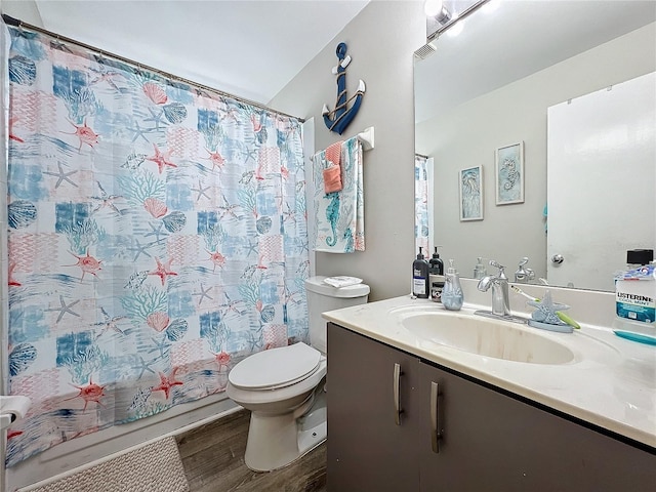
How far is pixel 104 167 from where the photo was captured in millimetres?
1290

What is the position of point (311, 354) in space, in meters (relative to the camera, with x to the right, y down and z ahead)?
(-0.09, 0.59, 1.45)

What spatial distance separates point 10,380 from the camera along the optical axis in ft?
3.63

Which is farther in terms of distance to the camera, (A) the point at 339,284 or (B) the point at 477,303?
(A) the point at 339,284

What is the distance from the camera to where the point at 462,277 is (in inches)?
43.8

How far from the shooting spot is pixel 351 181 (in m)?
1.47

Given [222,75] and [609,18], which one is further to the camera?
[222,75]

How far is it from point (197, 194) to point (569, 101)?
1.67m

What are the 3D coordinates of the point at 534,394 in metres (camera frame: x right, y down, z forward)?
(0.36, 0.26, 0.46)

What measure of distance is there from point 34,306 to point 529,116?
210cm

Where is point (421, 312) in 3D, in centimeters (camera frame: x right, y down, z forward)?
(35, 25, 100)

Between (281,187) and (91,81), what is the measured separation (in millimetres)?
1052

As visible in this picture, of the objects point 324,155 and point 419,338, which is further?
point 324,155

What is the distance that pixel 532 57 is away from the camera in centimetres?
92

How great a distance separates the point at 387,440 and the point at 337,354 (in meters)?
0.28

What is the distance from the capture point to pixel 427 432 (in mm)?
631

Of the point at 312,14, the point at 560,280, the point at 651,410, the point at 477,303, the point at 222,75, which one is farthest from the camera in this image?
the point at 222,75

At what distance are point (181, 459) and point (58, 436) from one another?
21.6 inches

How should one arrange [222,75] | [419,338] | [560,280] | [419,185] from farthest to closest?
[222,75] → [419,185] → [560,280] → [419,338]

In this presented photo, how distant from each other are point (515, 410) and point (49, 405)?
1778 mm

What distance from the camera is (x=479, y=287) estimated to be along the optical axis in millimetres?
901

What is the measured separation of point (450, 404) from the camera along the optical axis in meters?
0.59

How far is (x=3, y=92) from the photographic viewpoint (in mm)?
1070
